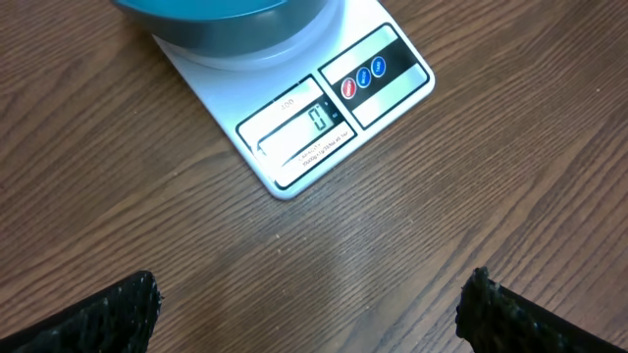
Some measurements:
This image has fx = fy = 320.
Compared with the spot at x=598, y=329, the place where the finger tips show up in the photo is higher.
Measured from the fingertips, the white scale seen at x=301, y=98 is 158 millimeters away.
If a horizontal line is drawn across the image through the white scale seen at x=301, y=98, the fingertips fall below it.
